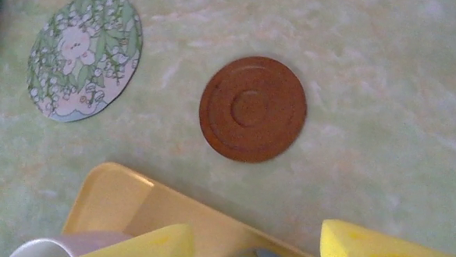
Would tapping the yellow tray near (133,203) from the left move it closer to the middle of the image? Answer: yes
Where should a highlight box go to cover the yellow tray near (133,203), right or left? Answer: left
